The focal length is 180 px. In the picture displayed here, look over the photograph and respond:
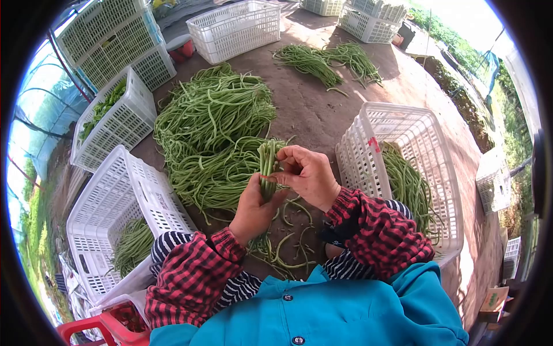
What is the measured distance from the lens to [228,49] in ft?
3.121

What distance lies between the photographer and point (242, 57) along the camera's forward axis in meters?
1.042

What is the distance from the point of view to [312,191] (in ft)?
0.843

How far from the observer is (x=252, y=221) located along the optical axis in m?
0.258

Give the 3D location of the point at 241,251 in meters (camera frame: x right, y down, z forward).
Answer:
(-0.055, 0.120, 0.253)

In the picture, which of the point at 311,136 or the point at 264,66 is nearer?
the point at 311,136

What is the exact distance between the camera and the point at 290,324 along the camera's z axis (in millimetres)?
163

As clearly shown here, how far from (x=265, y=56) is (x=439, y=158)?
117.0 centimetres

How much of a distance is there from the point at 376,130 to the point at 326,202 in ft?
1.896

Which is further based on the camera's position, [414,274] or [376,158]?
[376,158]

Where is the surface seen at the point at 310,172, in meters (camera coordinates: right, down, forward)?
(0.049, -0.003, 0.255)

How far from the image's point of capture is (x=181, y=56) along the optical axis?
1.086m

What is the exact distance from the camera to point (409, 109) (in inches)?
19.70

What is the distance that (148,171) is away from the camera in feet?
1.915

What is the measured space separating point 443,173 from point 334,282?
666 mm

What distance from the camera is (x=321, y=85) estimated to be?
0.919 m

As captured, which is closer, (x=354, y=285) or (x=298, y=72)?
(x=354, y=285)

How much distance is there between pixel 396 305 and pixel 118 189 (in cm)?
96.2

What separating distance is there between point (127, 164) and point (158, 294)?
1.445 feet

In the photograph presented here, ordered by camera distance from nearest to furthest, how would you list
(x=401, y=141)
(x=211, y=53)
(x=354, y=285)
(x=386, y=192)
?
(x=354, y=285), (x=386, y=192), (x=401, y=141), (x=211, y=53)

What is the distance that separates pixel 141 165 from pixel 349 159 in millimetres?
813

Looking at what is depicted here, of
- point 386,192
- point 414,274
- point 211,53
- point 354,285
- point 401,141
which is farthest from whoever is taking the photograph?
point 211,53

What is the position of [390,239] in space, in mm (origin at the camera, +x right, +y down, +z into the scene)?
(180, 102, 223)
